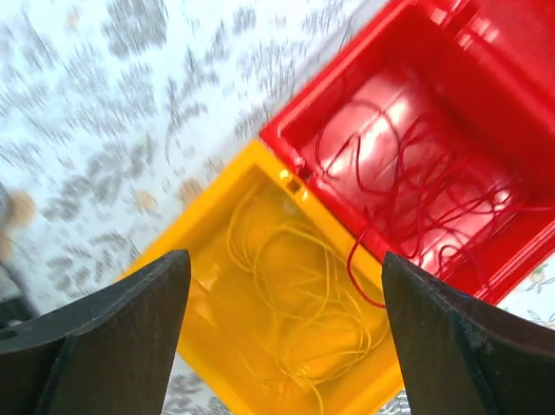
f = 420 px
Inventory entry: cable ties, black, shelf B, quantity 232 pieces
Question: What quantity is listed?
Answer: The listed quantity is 232 pieces.

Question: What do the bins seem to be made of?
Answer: Plastic

Question: What's the spatial distance between the spot at pixel <96, 212> and the red bin at <530, 93> in meters? Just the number.
Answer: 0.302

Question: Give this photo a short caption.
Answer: Gripper above bins of colored strands

Question: Which sits in front relative to the camera, the red bin at <530, 93> or the spot at pixel <242, 112>?
Answer: red bin at <530, 93>

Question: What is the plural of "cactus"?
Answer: Cacti or cactuses

Question: I'm checking: the spot at pixel <57, 48> further than 0.68 m from the camera? Write 1 for yes and 0 for no.
Answer: 0

Question: What's the length of the vector from the spot at pixel <242, 112> to the spot at pixel <477, 327> in meters? Just the number.
Answer: 0.257

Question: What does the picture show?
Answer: A dark two-fingered gripper is held over two open bins, each with thin strands inside, on a floral-patterned surface.

